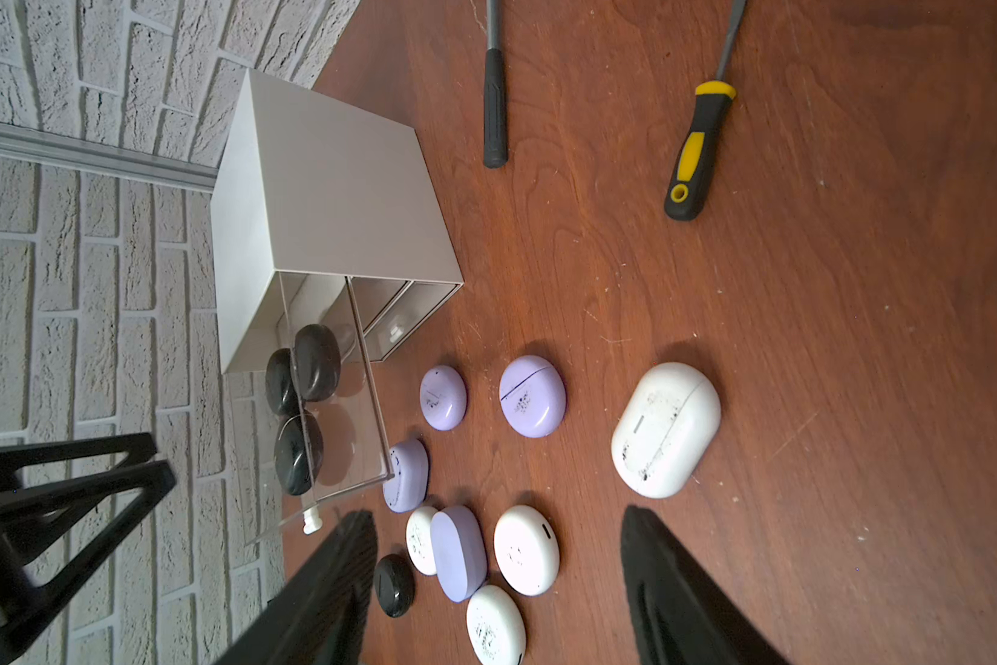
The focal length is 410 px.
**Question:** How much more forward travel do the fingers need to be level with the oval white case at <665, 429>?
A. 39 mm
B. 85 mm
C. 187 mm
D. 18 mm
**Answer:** B

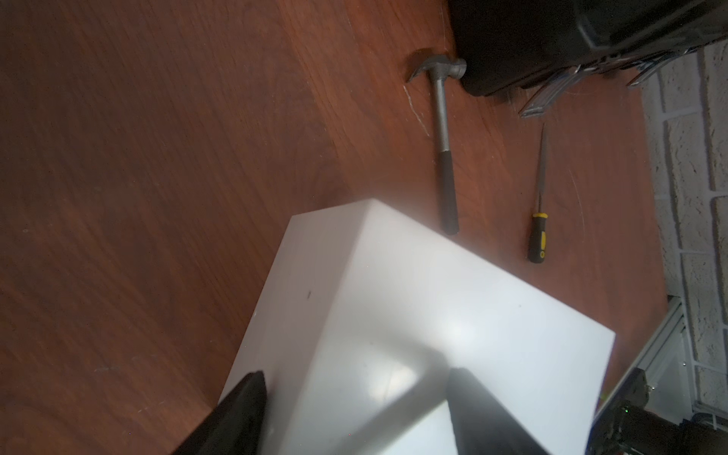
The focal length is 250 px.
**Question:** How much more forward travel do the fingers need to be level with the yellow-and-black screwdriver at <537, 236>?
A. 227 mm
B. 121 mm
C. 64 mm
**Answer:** A

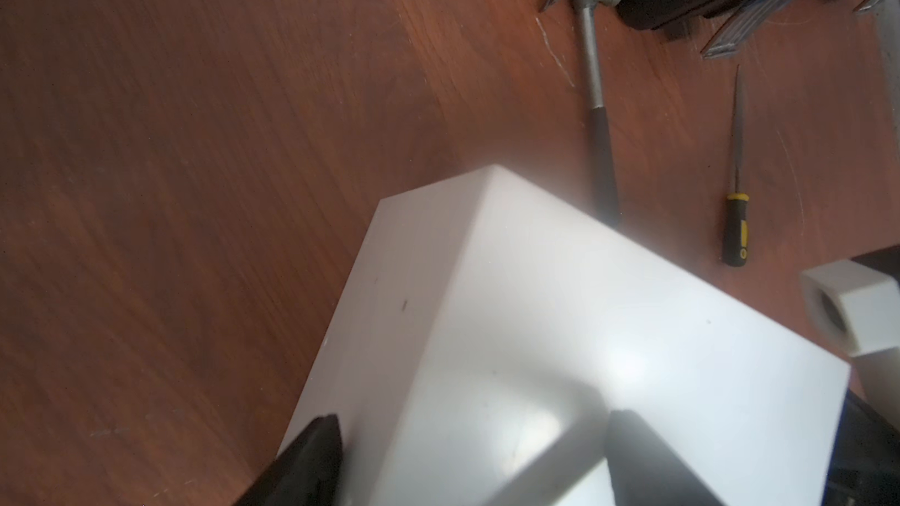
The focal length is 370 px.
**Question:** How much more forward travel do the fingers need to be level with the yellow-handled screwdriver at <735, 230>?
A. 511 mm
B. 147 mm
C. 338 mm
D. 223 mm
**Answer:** D

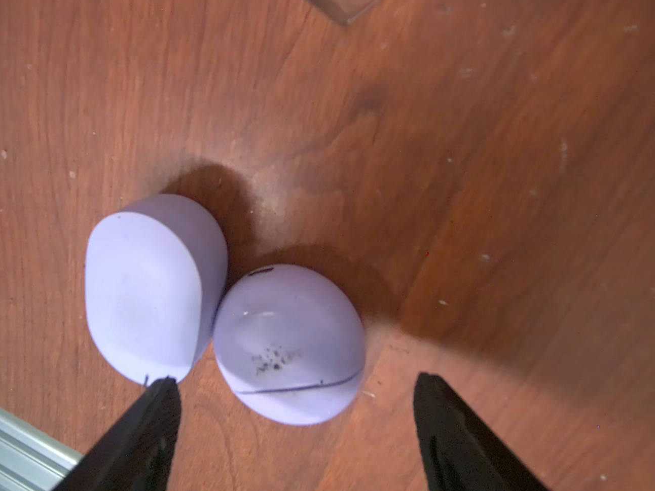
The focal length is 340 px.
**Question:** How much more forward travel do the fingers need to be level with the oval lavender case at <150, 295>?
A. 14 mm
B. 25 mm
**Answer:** A

